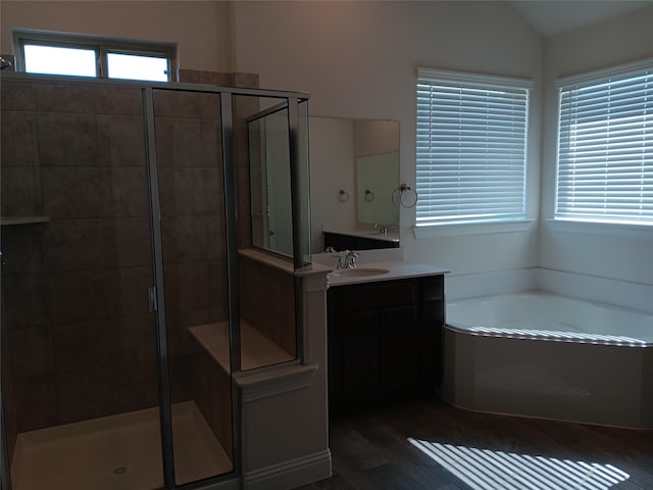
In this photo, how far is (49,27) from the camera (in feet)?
8.73

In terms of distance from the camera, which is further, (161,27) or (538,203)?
(538,203)

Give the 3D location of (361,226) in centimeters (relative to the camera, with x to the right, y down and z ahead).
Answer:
(25, -13, 355)

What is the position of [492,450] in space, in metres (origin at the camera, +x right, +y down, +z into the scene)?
(0.89, 1.10, 2.70)

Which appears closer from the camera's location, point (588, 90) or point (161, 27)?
point (161, 27)

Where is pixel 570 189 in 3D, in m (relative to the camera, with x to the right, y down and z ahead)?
(1.99, -0.45, 4.11)

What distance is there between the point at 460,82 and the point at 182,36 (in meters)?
2.08

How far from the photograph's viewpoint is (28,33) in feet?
8.70

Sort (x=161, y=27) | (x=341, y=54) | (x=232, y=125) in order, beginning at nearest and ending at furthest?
1. (x=232, y=125)
2. (x=161, y=27)
3. (x=341, y=54)

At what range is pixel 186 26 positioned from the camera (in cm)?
296

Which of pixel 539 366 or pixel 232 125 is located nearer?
pixel 232 125

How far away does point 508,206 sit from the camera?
13.9 feet

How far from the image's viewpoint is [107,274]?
2.85m

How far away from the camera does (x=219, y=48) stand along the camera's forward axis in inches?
121

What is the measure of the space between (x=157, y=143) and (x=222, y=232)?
1.79 feet

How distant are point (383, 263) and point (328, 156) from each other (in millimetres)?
865

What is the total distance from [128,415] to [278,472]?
1.11 meters

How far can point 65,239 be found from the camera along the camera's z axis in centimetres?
274

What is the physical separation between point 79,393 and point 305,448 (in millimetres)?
1383

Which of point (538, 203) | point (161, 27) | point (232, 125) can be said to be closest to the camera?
point (232, 125)

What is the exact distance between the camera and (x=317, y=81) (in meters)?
3.35

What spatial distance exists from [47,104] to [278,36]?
1.41 m

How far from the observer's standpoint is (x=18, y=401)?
107 inches
